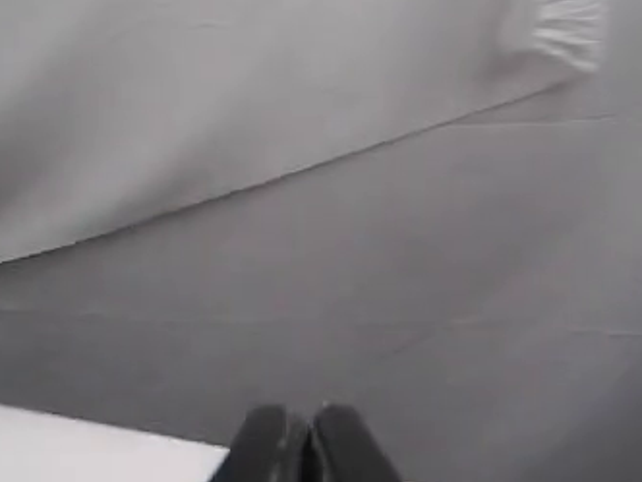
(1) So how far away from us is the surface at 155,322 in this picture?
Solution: 1280mm.
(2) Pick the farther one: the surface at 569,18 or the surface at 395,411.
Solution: The surface at 395,411.
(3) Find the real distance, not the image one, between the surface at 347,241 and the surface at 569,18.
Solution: 362mm.
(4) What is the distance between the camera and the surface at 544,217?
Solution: 1107mm.
